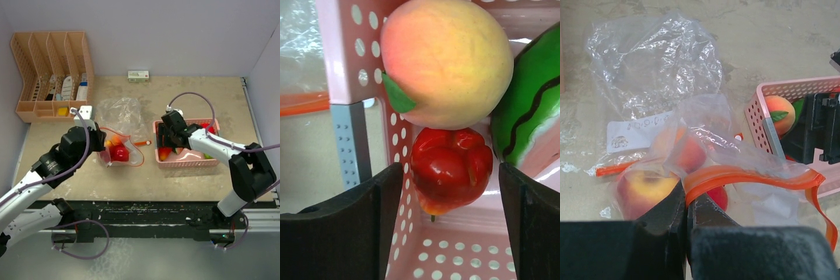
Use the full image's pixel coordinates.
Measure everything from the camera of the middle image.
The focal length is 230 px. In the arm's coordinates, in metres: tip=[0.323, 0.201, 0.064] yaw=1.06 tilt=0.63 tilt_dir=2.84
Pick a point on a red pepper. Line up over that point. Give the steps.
Red pepper: at (452, 167)
Where the gripper would land: (450, 167)
Gap right in the picture ~ 0.002 m
Gap up in the picture ~ 0.003 m
Picture right, in the arm's axes = (cos(yaw), sin(yaw)) = (cos(1.06), sin(1.06)) = (0.489, 0.872)
Picture up, in the arm's axes = (-sin(yaw), cos(yaw)) = (-0.872, 0.489)
Move = gap right * picture right + gap up * picture up = 0.002 * (0.489, 0.872) + 0.003 * (-0.872, 0.489) = (-0.002, 0.003) m
New position = tip + move = (0.323, 0.201) + (-0.002, 0.003) = (0.321, 0.204) m
Length of the move = sqrt((-0.002)**2 + 0.003**2) = 0.004 m
Already lined up (within 0.02 m)? 0.004 < 0.02, so yes
